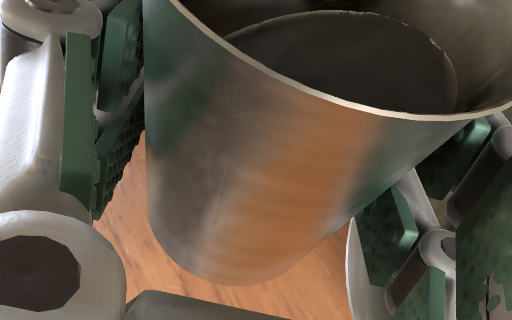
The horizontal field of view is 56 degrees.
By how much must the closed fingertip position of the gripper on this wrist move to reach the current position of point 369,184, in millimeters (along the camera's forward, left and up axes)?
(-41, -16, -18)

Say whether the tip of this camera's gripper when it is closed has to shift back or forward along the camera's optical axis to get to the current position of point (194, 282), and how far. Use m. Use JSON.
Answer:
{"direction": "forward", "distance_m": 0.168}

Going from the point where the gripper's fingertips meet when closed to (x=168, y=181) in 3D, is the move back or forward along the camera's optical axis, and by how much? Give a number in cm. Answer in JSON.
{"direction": "back", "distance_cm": 1.9}

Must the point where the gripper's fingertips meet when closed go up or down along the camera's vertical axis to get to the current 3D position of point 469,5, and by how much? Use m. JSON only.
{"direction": "up", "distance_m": 0.019}

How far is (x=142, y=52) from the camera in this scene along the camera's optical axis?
4.11 inches

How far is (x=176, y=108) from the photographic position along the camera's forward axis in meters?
0.09

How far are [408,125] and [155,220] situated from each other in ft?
0.29

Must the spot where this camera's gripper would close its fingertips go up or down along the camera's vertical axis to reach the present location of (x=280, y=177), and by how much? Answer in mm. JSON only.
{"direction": "down", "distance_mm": 17}

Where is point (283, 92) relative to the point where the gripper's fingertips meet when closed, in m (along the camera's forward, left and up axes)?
(-0.065, 0.001, -0.005)

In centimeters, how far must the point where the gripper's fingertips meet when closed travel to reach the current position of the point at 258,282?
5.3

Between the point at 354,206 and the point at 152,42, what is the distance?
51 mm

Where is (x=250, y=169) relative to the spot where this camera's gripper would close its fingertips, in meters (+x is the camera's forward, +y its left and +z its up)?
(-0.044, 0.005, -0.015)

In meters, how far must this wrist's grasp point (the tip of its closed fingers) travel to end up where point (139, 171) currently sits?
0.26

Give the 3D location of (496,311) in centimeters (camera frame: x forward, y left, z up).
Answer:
(6.5, -3.2, -2.0)

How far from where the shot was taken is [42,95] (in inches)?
2.39

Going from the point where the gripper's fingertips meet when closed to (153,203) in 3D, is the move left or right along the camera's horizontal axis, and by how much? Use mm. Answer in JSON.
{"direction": "left", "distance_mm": 32}

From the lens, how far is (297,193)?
0.09 metres

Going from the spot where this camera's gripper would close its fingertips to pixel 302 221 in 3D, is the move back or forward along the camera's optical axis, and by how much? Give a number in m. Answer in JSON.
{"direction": "back", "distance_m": 0.029}

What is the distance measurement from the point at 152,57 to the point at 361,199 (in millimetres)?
48

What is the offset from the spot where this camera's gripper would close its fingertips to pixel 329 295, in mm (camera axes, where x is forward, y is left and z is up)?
(139, -37, -89)
